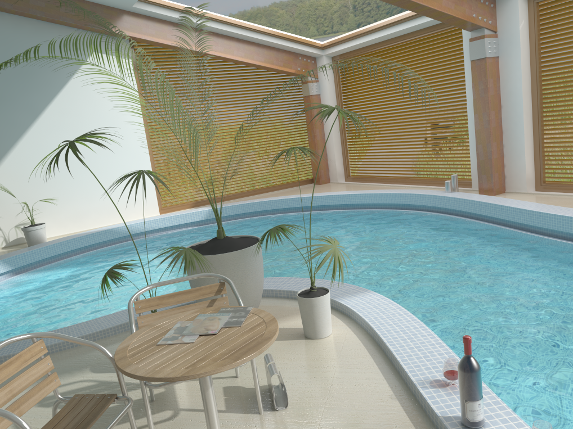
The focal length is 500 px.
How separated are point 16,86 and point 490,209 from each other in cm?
847

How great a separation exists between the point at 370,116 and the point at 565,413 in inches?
365

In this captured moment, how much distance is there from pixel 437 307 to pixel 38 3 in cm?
864

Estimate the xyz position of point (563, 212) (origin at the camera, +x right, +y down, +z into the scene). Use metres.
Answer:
(3.39, -0.02, 6.11)

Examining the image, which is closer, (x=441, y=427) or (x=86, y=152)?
(x=441, y=427)

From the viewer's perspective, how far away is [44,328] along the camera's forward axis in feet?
17.8

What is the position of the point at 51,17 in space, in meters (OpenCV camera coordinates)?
(-4.27, -3.58, 9.07)

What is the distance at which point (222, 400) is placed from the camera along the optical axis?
299 centimetres

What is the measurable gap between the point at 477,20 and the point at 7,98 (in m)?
8.18

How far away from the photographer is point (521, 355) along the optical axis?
11.7 ft

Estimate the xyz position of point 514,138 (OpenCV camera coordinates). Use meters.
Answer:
(3.64, -1.22, 7.95)

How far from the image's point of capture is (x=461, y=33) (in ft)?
29.5

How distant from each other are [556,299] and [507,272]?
0.84 meters

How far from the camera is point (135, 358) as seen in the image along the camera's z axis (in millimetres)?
2021

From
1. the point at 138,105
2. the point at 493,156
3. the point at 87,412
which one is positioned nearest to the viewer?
the point at 87,412

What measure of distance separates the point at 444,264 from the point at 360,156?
6587 millimetres

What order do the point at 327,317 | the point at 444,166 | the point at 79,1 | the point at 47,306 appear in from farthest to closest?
the point at 444,166, the point at 79,1, the point at 47,306, the point at 327,317

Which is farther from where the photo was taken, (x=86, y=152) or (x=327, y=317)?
(x=86, y=152)

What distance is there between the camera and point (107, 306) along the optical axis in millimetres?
5903

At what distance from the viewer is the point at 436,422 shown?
2463 millimetres

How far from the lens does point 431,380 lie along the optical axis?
2.76 m

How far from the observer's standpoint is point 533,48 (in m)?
7.63
